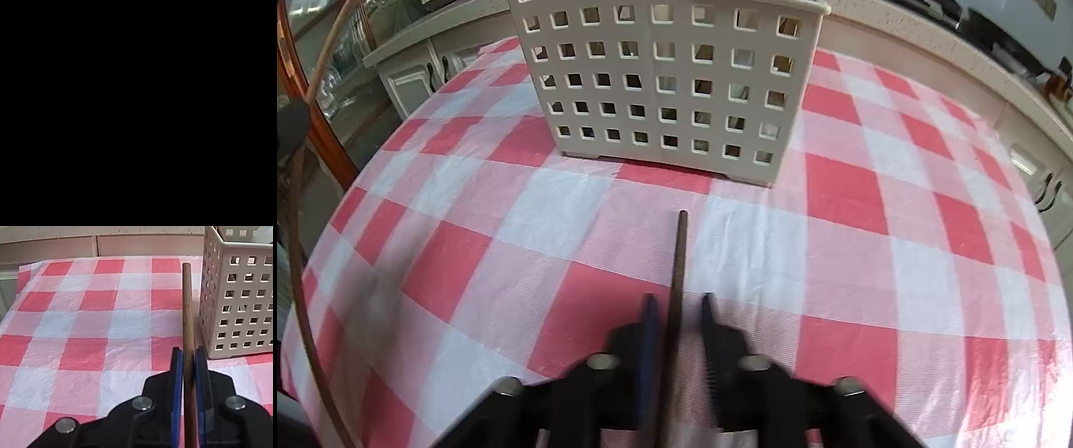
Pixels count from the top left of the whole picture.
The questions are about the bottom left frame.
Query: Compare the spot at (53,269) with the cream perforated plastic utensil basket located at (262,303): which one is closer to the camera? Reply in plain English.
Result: Weighing the spot at (53,269) against the cream perforated plastic utensil basket located at (262,303) for camera distance, the nearer is the cream perforated plastic utensil basket located at (262,303).
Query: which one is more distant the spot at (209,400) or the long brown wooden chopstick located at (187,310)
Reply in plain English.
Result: For the spot at (209,400) versus the long brown wooden chopstick located at (187,310), the deeper object is the long brown wooden chopstick located at (187,310).
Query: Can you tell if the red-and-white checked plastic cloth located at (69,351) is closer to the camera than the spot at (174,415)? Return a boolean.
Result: False
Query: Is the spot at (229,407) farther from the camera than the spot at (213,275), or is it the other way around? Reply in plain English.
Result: Out of the spot at (229,407) and the spot at (213,275), the one further from the camera is the spot at (213,275).
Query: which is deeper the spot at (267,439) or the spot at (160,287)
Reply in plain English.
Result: When the spot at (267,439) and the spot at (160,287) are compared by camera distance, the farther is the spot at (160,287).
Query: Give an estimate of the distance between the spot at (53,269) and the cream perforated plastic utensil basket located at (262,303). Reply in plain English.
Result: From the spot at (53,269) to the cream perforated plastic utensil basket located at (262,303) it is 41.3cm.
